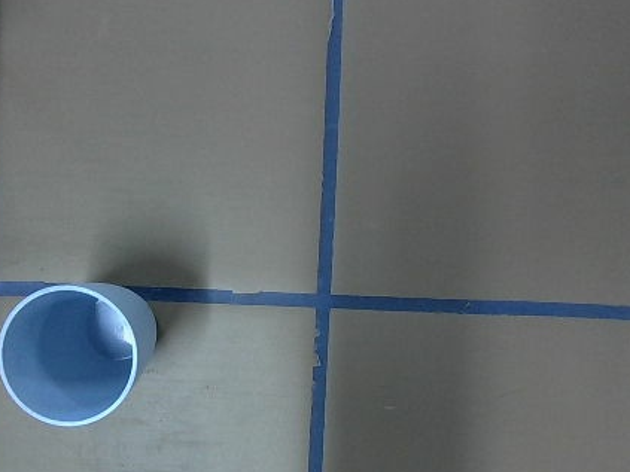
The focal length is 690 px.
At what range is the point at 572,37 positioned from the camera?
0.482 metres

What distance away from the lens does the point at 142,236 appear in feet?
1.580

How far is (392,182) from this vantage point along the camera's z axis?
48.3 centimetres

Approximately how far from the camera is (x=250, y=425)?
0.486 m

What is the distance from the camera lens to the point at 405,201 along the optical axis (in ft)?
1.586

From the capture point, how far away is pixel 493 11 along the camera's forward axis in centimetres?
48.1

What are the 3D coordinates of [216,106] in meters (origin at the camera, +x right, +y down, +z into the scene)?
(-0.068, -0.090, 0.480)

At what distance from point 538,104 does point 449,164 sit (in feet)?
0.240

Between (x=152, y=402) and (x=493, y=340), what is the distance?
0.246m

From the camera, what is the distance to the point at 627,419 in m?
0.489

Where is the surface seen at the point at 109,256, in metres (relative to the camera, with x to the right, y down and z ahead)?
(-0.145, 0.015, 0.482)

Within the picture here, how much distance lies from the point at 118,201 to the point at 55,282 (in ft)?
0.238

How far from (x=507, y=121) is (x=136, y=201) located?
0.263 metres

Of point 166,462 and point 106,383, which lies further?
point 166,462

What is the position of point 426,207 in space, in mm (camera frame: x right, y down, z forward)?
(78, -20, 484)

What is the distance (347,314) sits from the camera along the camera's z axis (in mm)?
485

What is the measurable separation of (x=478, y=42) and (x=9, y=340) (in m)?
0.358

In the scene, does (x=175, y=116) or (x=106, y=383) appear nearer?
(x=106, y=383)

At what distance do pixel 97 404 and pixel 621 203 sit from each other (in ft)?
1.227

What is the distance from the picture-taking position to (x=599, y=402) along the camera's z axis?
0.488 meters
